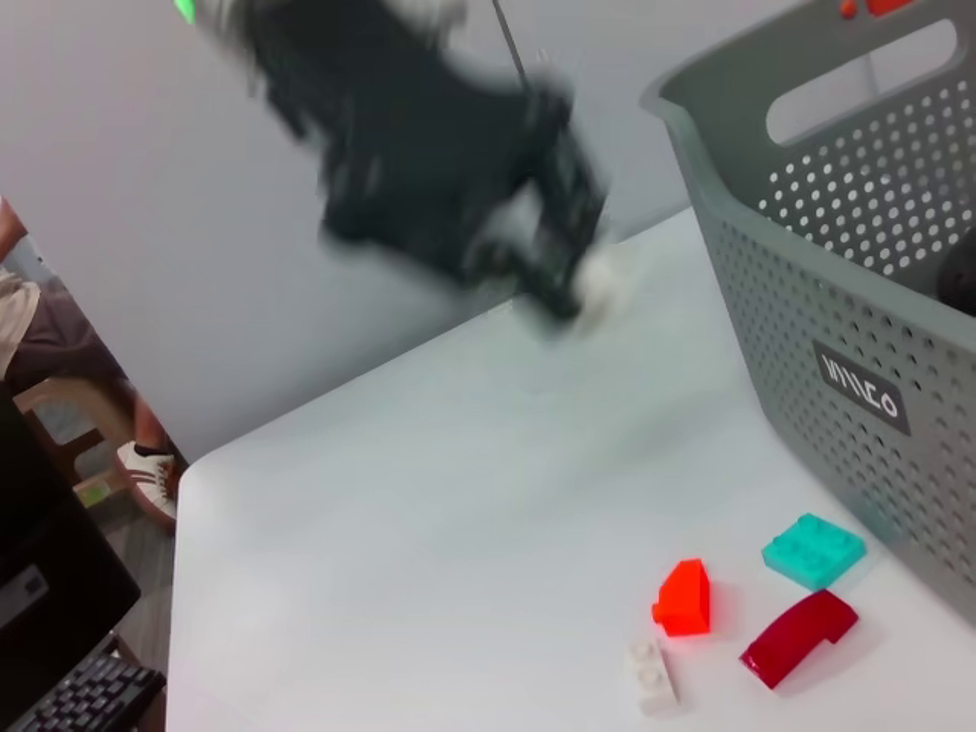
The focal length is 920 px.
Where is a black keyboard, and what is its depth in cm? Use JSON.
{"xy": [102, 697], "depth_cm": 82.7}
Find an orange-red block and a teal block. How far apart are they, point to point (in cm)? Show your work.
Orange-red block: pixel (679, 610), depth ≈ 39.8 cm
Teal block: pixel (815, 549), depth ≈ 40.5 cm
Gap in the image plane ≈ 6.5 cm
Depth gap = 40.5 - 39.8 = 0.7 cm
Total distance = sqrt(gap in the image plane^2 + depth gap^2) = sqrt(6.5^2 + 0.7^2) = 6.5 cm
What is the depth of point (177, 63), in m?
0.641
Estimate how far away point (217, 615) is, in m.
0.551
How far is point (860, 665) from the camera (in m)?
0.359
